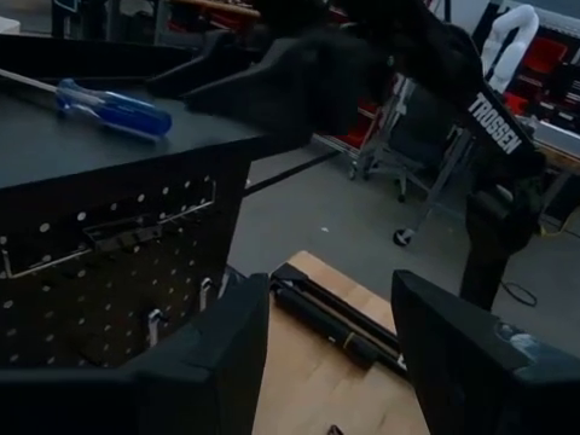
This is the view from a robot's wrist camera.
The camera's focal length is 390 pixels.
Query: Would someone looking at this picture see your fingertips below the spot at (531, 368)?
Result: no
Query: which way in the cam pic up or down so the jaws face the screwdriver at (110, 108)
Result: up
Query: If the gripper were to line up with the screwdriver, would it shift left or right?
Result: left
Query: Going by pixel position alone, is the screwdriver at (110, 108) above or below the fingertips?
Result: above
